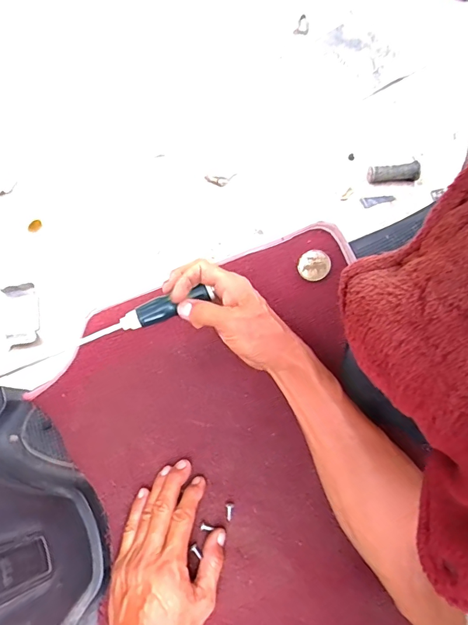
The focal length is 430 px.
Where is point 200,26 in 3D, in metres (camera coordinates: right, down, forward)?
(-0.092, -0.782, 1.173)

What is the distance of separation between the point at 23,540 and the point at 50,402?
16.7cm

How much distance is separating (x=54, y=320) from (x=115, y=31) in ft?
2.87

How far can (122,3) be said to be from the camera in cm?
119.0

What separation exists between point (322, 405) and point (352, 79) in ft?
3.06

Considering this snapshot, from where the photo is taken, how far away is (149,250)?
90.3cm

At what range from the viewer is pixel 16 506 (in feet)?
1.28

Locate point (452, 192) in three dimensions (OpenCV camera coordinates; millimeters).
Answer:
(100, -55, 196)

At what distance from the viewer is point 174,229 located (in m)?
0.92

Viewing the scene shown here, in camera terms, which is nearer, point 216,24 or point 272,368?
point 272,368

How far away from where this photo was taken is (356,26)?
1.06m

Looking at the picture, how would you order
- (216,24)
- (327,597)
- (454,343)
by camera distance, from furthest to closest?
(216,24)
(327,597)
(454,343)

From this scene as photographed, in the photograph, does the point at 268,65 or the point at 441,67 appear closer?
the point at 441,67

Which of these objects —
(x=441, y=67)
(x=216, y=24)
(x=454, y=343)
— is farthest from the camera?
(x=216, y=24)

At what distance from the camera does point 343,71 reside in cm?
104.8

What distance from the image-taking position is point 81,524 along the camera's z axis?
0.45 m

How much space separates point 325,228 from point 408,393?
0.38 metres

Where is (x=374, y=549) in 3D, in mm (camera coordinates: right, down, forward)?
(129, 217, 392)

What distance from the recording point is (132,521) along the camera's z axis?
451 mm

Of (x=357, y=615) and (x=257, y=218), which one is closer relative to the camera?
(x=357, y=615)

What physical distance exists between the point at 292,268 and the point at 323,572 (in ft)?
1.11

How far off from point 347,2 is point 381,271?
1.21 meters

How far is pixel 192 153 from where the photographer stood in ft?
3.21
